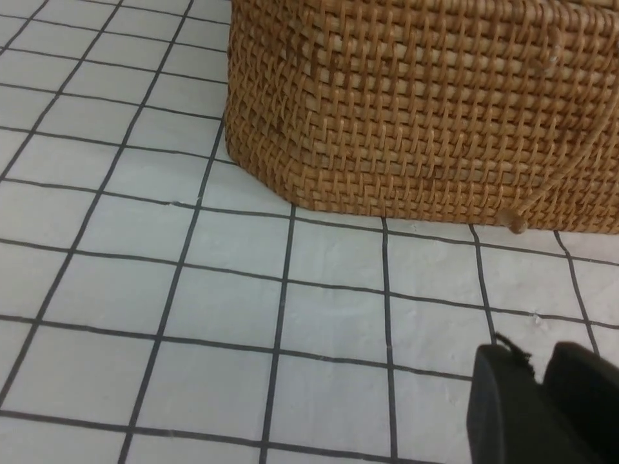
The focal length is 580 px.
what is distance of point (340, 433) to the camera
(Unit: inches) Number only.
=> 8.6
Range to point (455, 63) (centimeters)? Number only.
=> 24.8
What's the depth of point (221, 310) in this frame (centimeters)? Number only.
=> 24.9
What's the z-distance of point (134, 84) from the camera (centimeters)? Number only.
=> 36.2
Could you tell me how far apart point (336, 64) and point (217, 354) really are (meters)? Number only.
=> 0.130
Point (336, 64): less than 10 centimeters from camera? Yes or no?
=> No
